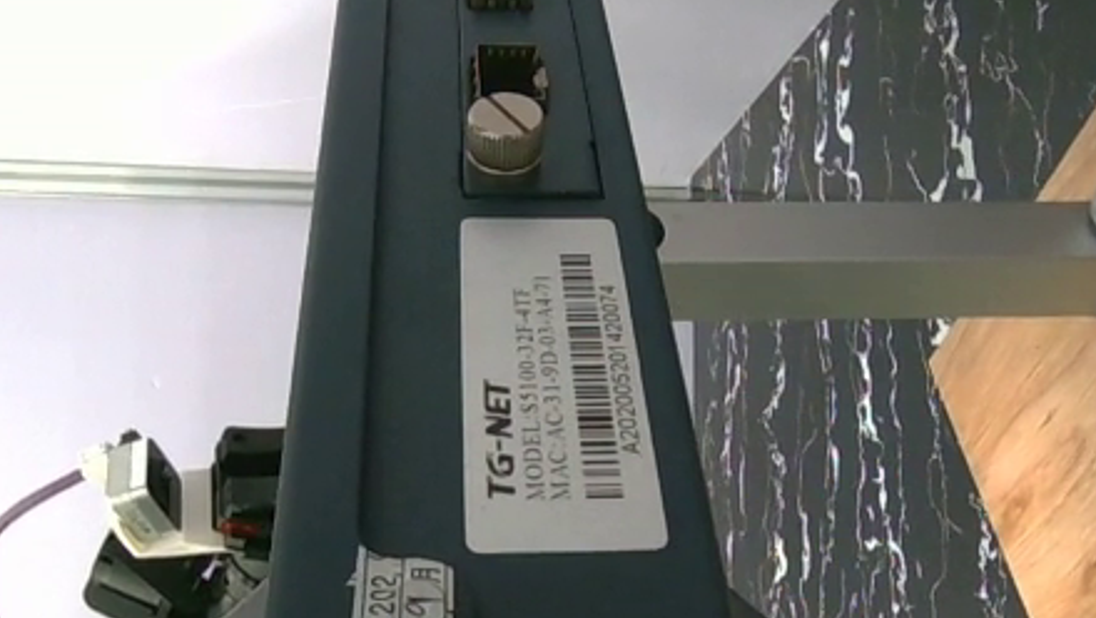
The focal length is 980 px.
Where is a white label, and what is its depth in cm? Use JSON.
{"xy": [564, 385], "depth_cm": 10.8}
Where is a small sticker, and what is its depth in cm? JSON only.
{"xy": [404, 601], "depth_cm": 9.0}
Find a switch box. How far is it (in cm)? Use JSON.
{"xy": [429, 120], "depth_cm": 13.5}
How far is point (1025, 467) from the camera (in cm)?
46.9
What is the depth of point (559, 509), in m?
0.098
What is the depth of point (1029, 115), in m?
0.491
